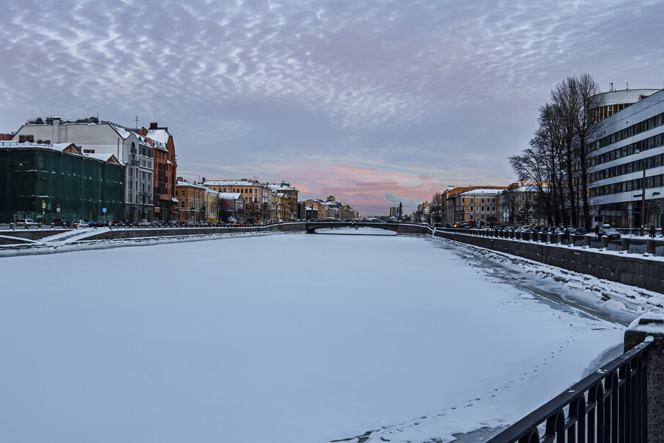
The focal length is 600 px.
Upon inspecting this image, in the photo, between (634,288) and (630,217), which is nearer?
(634,288)

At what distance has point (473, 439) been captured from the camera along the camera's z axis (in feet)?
25.0

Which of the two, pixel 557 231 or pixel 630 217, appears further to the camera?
pixel 630 217

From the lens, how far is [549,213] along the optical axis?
6391 cm

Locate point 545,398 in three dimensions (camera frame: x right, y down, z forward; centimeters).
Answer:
(323, 270, 923)

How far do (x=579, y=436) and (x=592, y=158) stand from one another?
58.3 m

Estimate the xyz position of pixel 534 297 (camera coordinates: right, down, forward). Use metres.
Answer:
(7.74, 2.92, 23.39)

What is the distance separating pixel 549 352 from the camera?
12.9 metres

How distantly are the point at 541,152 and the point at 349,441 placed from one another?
187ft

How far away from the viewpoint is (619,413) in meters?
4.33

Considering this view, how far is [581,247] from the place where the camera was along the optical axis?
32669 millimetres

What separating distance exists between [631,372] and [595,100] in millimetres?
61130

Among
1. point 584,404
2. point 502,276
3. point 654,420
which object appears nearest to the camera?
point 584,404

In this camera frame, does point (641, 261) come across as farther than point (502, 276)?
No

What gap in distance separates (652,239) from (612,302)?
320 centimetres

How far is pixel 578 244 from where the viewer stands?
109 feet

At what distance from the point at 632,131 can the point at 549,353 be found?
78.7 m

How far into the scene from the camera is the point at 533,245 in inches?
1599

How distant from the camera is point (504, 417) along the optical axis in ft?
27.8

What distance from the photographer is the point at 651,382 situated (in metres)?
4.97

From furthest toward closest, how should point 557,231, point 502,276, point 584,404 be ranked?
point 557,231 > point 502,276 > point 584,404

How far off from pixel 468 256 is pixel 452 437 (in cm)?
4550

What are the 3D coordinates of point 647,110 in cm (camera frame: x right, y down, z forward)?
(3886, -1362, 7663)
